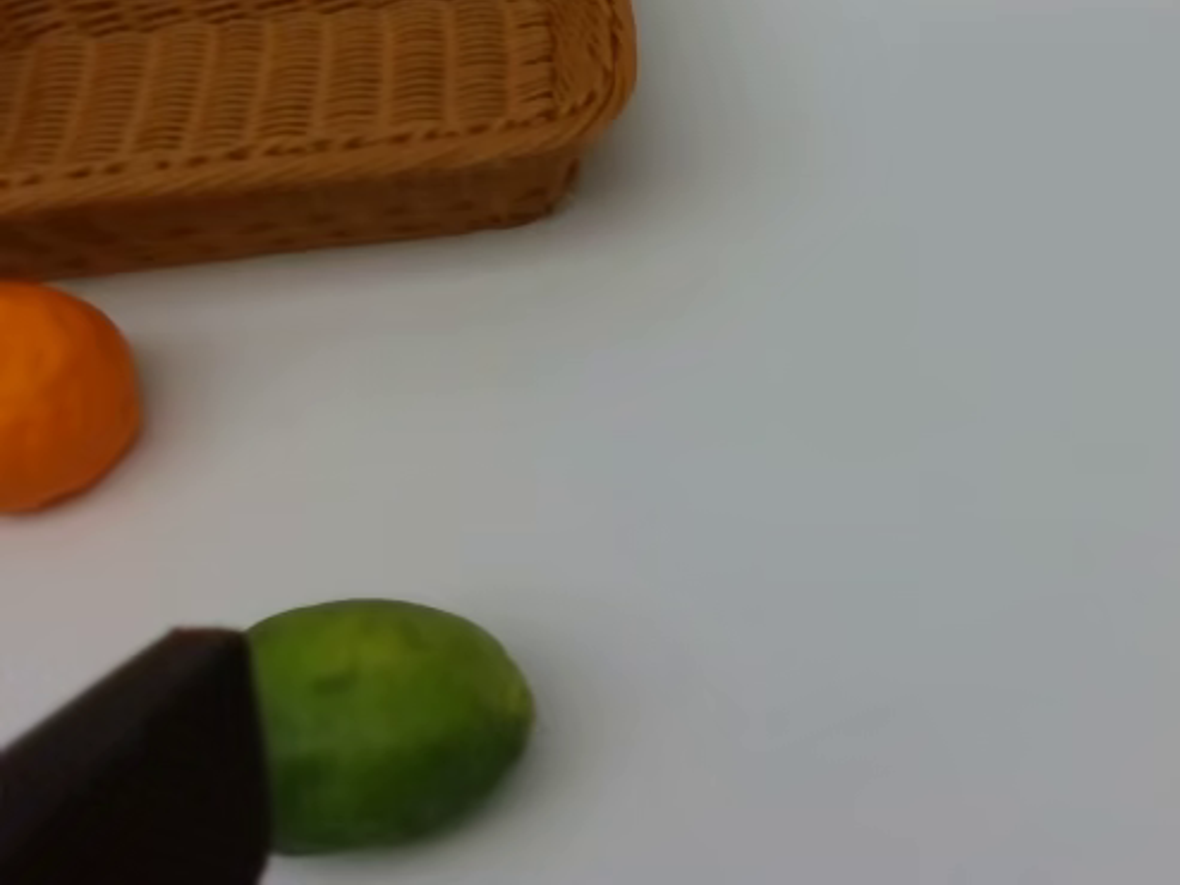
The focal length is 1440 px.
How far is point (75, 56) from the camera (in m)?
0.607
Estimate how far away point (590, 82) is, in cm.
48.3
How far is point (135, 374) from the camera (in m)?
0.475
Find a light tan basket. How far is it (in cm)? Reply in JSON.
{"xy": [290, 49], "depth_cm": 60.2}
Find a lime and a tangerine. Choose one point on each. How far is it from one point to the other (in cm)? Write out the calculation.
Lime: at (393, 718), depth ≈ 34.7 cm
Tangerine: at (51, 398), depth ≈ 43.9 cm
Offset in the image plane ≈ 14.5 cm
Depth offset = 43.9 − 34.7 = 9.2 cm
Straight-line distance = √(offset in the image plane² + depth offset²) = √(14.5² + 9.2²) = 17.2 cm
